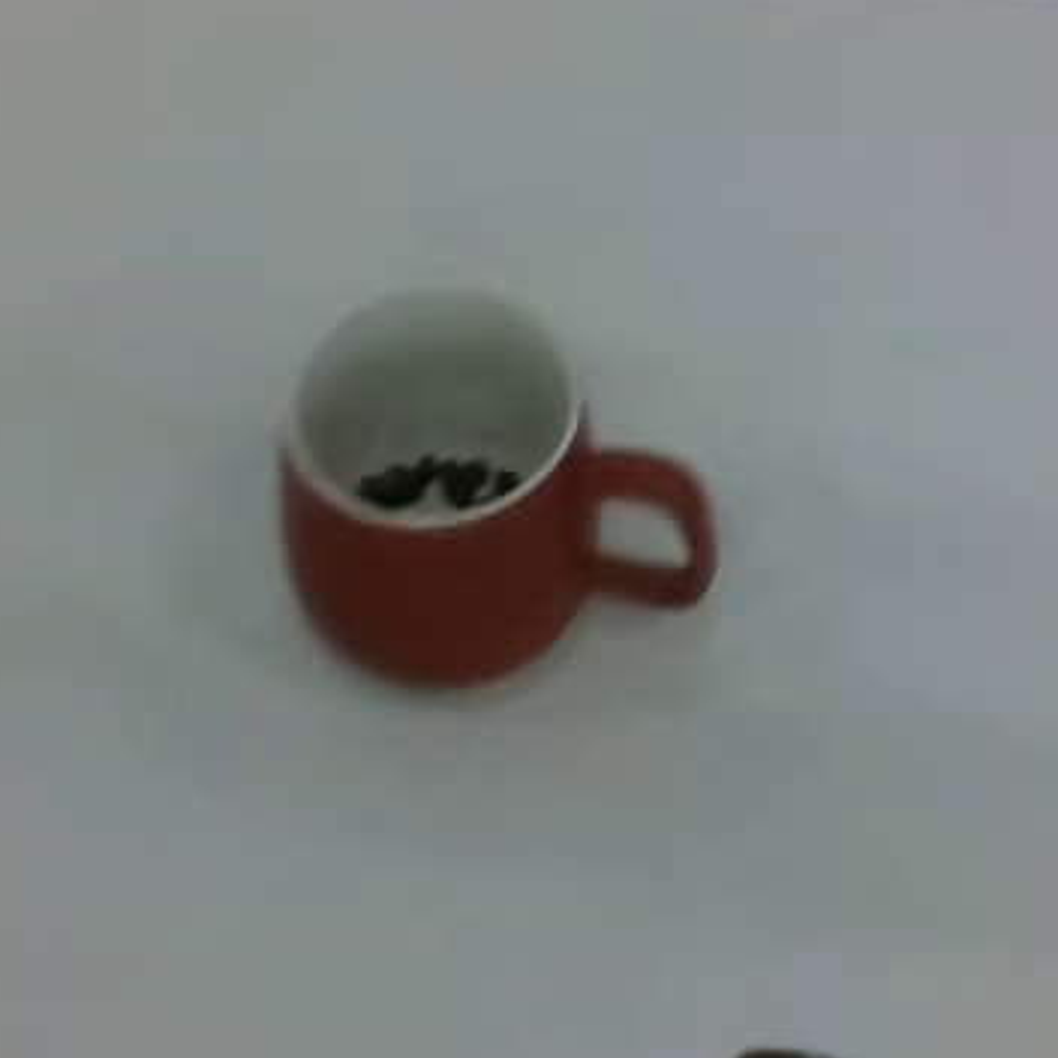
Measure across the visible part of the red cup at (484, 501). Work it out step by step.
Physical span ≈ 10.8 cm
Edge pixels: (404, 295), (542, 651)
Apparent span = √((542 − 404)² + (651 − 295)²) = 382 px
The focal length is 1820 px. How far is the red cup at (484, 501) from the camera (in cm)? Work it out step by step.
Distance from the camera = focal length × physical span / apparent span = 1820 × 10.8 / 382 = 51.5 cm
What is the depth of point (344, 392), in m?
0.512
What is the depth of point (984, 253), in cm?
60.4
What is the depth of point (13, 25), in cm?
67.7
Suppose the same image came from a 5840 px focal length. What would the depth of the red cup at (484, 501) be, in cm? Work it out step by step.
Distance from the camera = focal length × physical span / apparent span = 5840 × 10.8 / 382 = 165.1 cm
